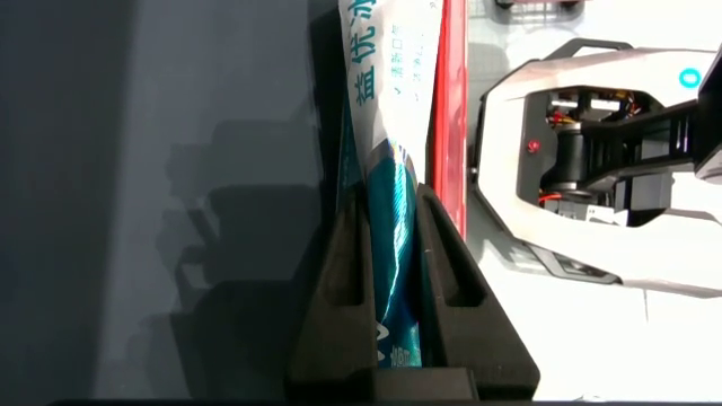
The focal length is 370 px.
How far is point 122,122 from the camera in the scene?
182mm

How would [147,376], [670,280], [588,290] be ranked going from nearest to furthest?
[147,376] < [670,280] < [588,290]

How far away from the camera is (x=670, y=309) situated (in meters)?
1.040

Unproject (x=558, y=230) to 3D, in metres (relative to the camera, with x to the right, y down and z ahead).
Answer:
(0.447, 0.046, 0.851)

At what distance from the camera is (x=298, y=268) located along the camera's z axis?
0.567 feet

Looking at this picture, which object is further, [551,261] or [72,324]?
[551,261]

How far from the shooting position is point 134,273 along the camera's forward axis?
17.7 cm

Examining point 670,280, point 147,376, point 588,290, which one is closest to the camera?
point 147,376

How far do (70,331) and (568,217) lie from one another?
94.5 centimetres

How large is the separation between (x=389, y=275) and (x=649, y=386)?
1283 mm

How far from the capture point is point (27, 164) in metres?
0.183

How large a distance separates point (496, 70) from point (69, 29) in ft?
3.712

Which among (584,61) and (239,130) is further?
(584,61)

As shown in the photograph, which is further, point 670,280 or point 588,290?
point 588,290

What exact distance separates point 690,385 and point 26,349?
4.644ft

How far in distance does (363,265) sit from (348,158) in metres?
0.046

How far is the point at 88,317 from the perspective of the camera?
0.575 ft

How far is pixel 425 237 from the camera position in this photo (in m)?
0.107

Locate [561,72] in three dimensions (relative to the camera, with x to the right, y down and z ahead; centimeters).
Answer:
(45.5, -31.5, 85.7)

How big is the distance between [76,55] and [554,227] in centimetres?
89.1

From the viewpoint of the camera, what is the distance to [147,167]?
0.180 meters

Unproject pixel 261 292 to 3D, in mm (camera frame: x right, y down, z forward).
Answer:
(-46, 38, 172)

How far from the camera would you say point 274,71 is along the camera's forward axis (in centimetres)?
18.0
